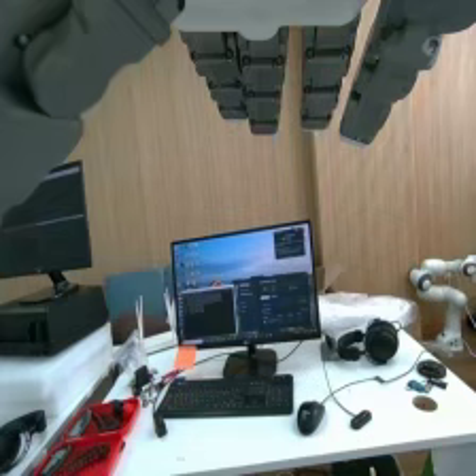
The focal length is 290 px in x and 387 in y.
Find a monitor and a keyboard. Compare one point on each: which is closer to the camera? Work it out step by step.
Monitor: at (247, 285), depth ≈ 109.6 cm
Keyboard: at (226, 396), depth ≈ 95.7 cm
Depths: 95.7 < 109.6
Answer: keyboard
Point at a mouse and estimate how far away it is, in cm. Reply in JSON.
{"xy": [311, 417], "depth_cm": 78.8}
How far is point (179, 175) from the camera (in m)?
2.853
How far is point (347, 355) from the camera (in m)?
1.040
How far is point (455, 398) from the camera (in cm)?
81.0
